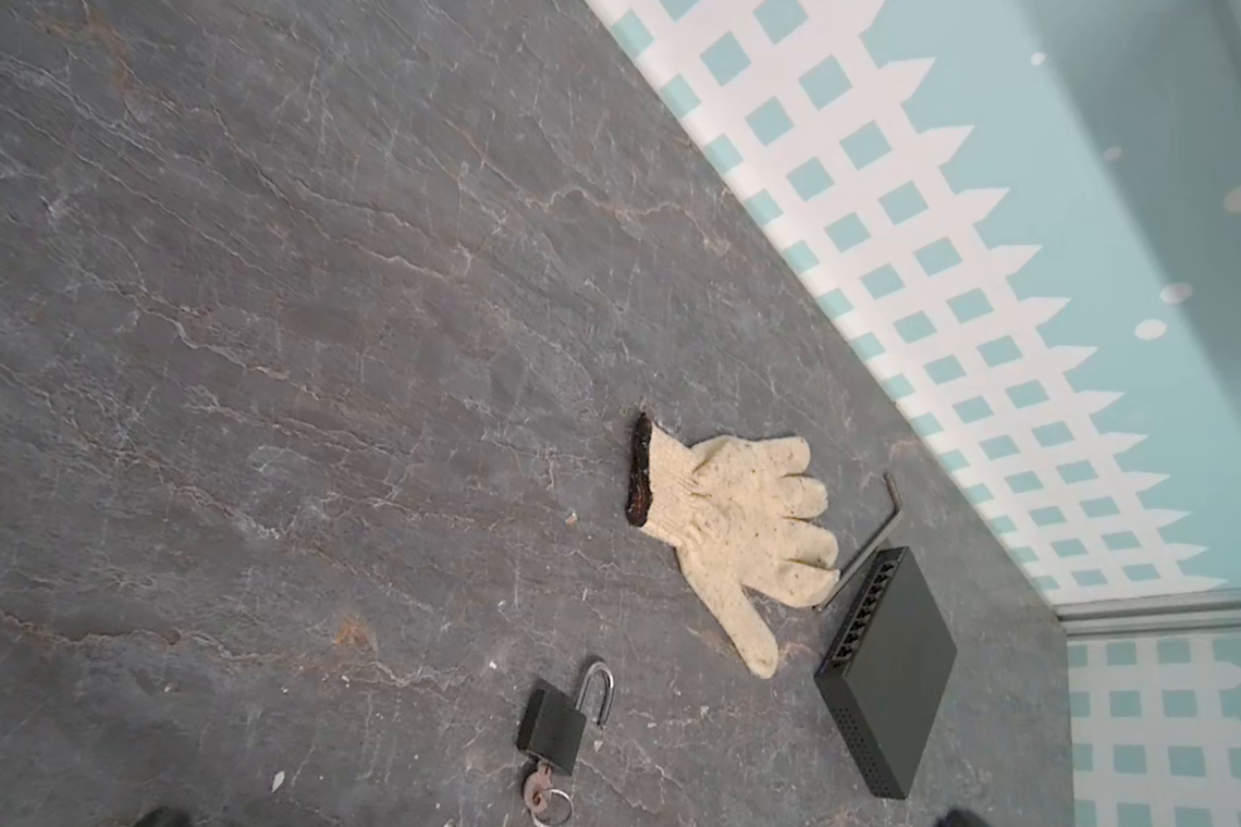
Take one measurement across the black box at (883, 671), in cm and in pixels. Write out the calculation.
Actual size ≈ 16.2 cm
Edges: (854, 758), (918, 568)
Size in the image = √((918 - 854)² + (758 - 568)²) = 200 px
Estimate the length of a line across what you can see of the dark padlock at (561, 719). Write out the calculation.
Actual size ≈ 5.8 cm
Edges: (536, 758), (599, 661)
Size in the image = √((599 - 536)² + (758 - 661)²) = 116 px
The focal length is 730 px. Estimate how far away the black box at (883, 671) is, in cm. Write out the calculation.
Distance = focal length × actual size / size in the image = 730 × 16.2 / 200 = 59.1 cm
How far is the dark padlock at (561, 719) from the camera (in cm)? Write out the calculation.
Distance = focal length × actual size / size in the image = 730 × 5.8 / 116 = 36.5 cm
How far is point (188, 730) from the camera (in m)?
0.266
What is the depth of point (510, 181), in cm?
44.0
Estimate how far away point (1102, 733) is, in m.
0.836
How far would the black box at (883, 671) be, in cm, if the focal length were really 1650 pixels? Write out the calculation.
Distance = focal length × actual size / size in the image = 1650 × 16.2 / 200 = 133.7 cm
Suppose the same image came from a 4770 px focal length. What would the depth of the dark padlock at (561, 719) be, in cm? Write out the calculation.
Distance = focal length × actual size / size in the image = 4770 × 5.8 / 116 = 238.5 cm
